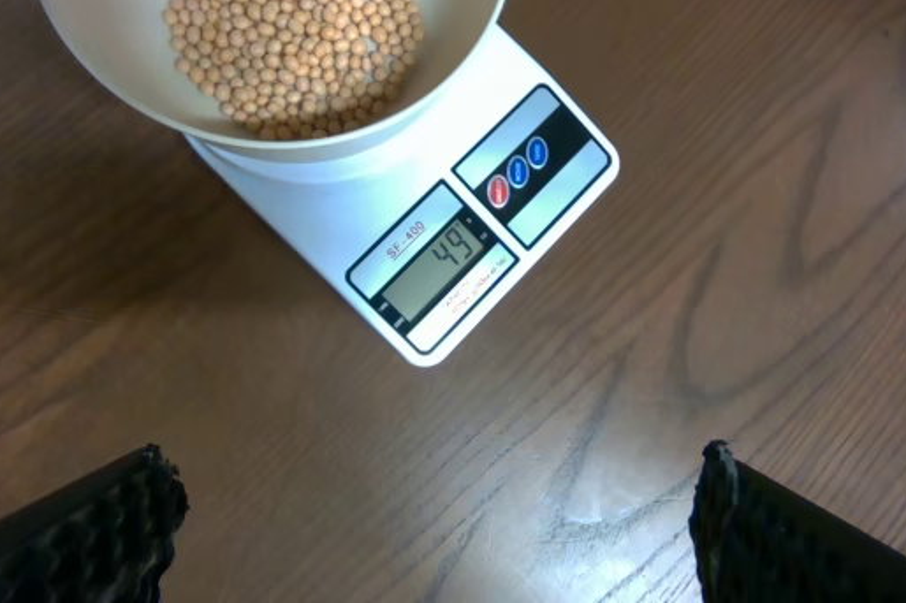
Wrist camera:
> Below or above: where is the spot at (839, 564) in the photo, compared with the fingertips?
Below
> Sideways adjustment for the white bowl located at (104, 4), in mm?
Left 130 millimetres
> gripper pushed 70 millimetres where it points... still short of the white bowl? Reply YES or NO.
YES
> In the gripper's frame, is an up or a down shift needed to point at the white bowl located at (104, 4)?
Up
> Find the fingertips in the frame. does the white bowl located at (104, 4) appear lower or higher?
Higher
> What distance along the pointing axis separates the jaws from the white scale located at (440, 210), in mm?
193 millimetres
